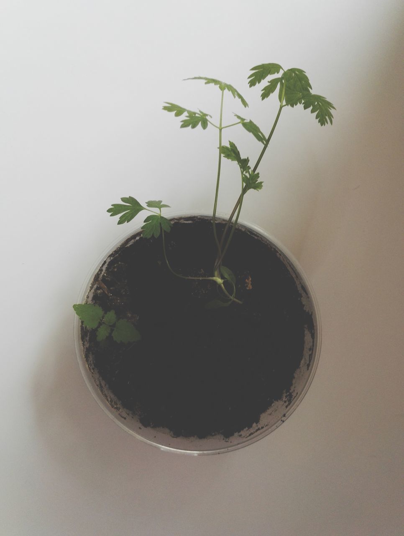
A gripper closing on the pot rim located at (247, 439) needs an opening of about 10 cm.
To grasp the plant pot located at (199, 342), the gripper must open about 10 cm.
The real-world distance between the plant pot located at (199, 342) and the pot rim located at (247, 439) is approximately 5 cm.
